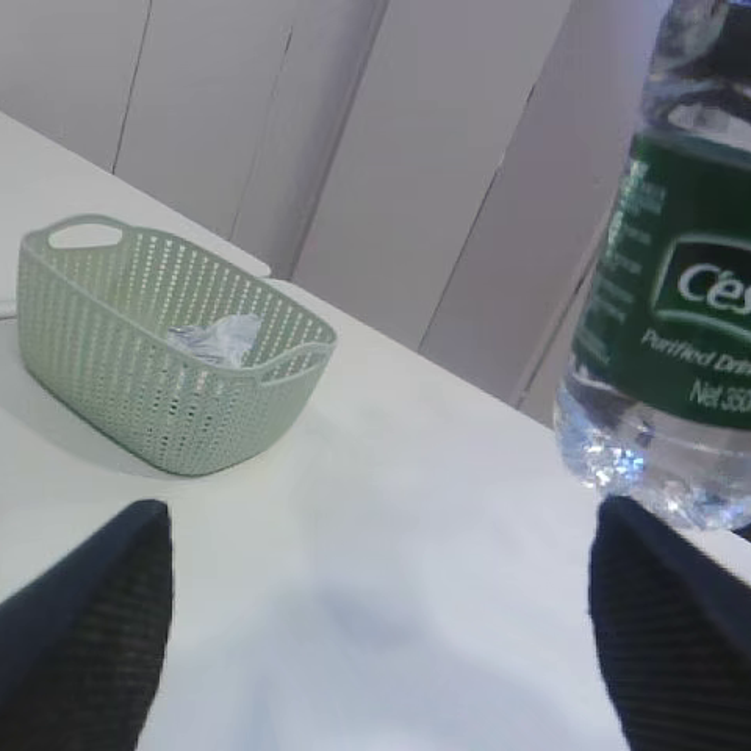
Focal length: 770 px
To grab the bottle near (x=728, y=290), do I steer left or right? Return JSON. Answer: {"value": "right"}
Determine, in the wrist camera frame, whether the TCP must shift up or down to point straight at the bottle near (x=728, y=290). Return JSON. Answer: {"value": "up"}
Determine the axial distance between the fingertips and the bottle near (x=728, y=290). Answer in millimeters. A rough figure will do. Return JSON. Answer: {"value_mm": 49}
